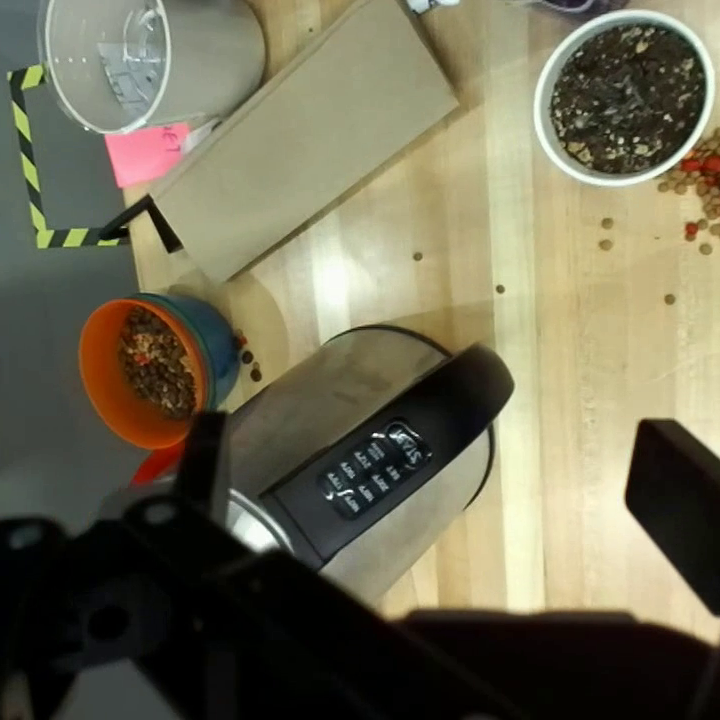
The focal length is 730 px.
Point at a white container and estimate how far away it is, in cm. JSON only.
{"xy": [170, 68], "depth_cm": 40.7}
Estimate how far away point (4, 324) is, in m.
2.217
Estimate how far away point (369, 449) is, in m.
0.322
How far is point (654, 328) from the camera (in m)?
0.429
